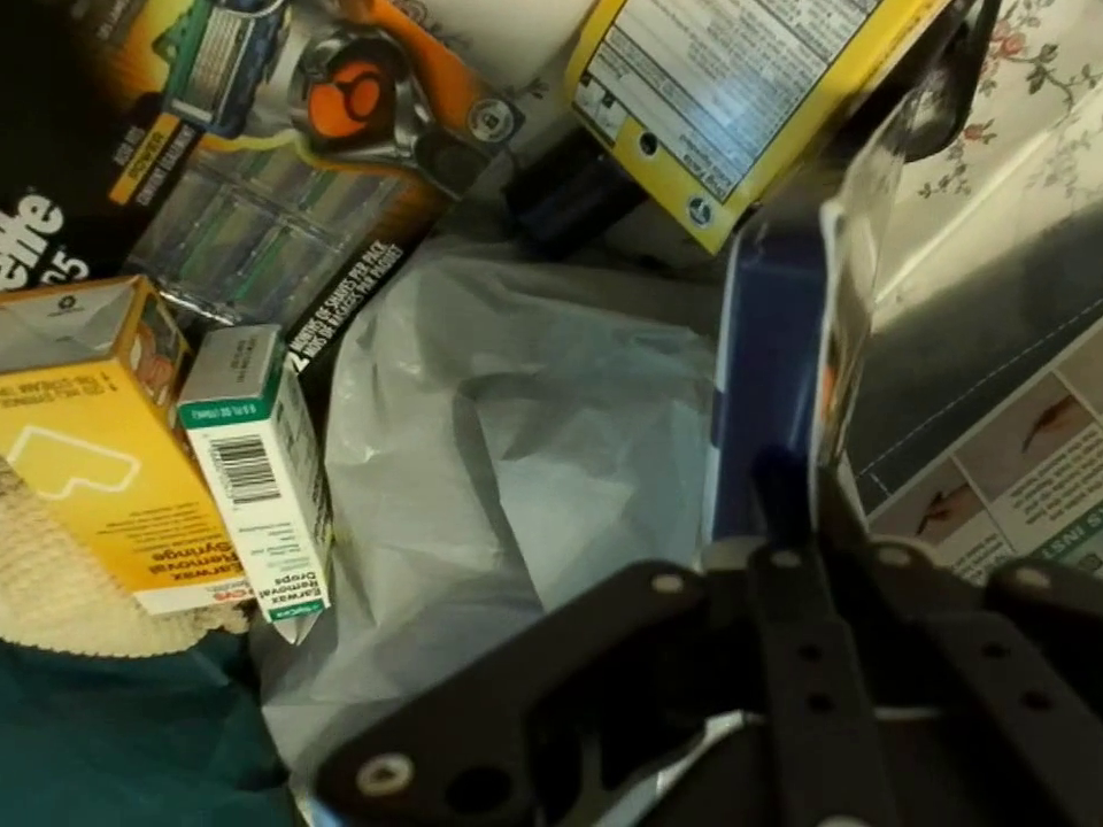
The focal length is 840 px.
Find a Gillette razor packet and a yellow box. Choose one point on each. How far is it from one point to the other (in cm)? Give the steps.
Gillette razor packet: pixel (238, 145), depth ≈ 25.5 cm
Yellow box: pixel (59, 380), depth ≈ 24.2 cm
Difference across the image ≈ 8.5 cm
Depth difference = 25.5 - 24.2 = 1.3 cm
Distance = sqrt(difference across the image^2 + depth difference^2) = sqrt(8.5^2 + 1.3^2) = 8.6 cm
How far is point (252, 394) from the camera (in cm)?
26.7
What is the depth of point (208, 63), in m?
0.237
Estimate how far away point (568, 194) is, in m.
0.299
